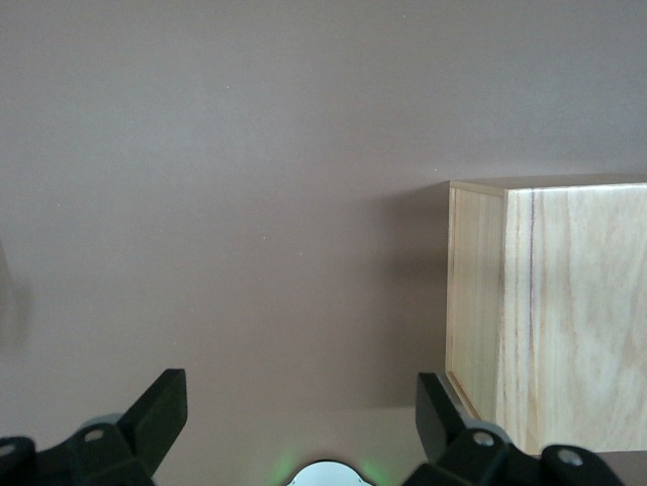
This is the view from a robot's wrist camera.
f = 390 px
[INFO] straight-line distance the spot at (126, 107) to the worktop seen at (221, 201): 20.5 centimetres.
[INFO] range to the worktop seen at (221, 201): 64.1 centimetres.
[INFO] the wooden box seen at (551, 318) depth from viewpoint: 46.0 centimetres.
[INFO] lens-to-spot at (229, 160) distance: 62.7 centimetres.
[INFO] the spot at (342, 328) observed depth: 68.7 centimetres.
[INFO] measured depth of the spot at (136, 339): 68.9 centimetres.
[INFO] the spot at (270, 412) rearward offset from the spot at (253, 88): 11.5 centimetres.
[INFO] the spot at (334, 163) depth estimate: 62.9 centimetres.
